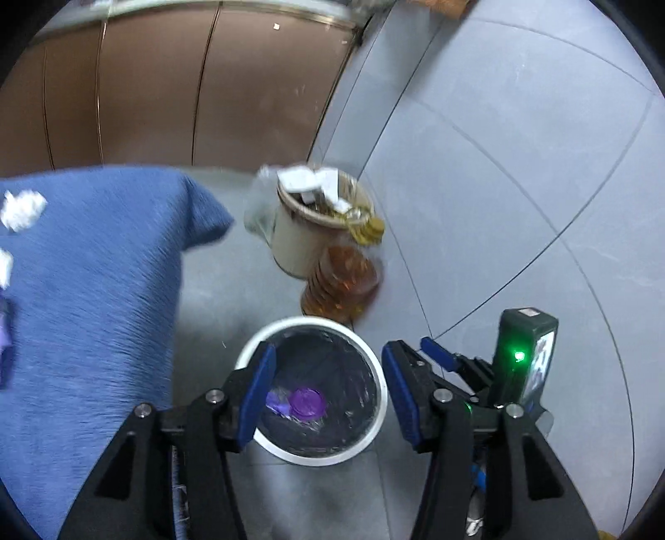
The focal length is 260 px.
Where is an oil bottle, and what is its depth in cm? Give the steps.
Position in the image: (347, 276)
Edges: (322, 255), (378, 286)
Apparent size = sqrt((378 - 322)^2 + (286 - 255)^2) = 64 px
Actual size ≈ 15.4 cm
Depth = focal length * actual size / apparent size = 260 * 15.4 / 64 = 62.6 cm
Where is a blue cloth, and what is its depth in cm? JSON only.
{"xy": [121, 336], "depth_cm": 13.1}
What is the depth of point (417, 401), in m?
0.07
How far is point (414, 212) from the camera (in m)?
0.53
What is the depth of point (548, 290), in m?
0.24
